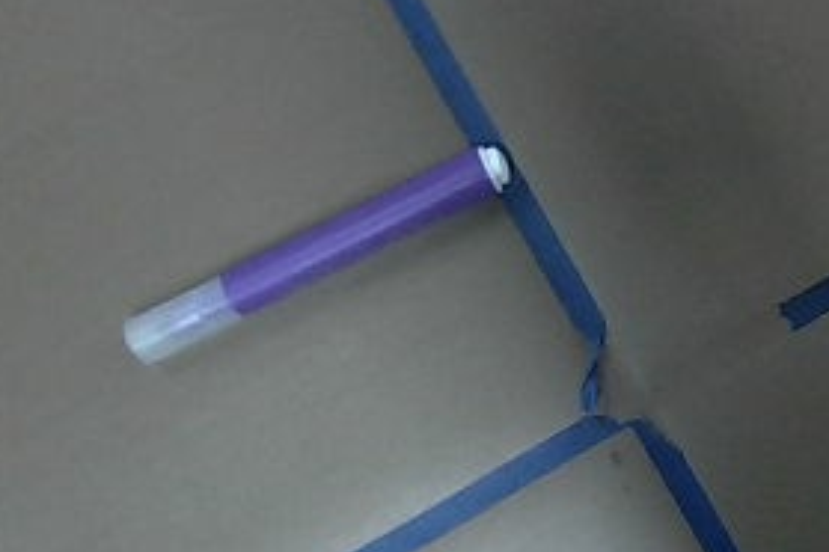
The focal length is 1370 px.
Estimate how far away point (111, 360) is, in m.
0.448
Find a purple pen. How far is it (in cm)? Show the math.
Location: (473, 176)
Endpoints: (133, 346), (505, 160)
Apparent size = √((505 - 133)² + (346 - 160)²) = 416 px
Physical size ≈ 13.6 cm
Distance = focal length · physical size / apparent size = 1370 · 13.6 / 416 = 44.8 cm
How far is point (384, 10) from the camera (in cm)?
43.6
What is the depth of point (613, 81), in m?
0.437
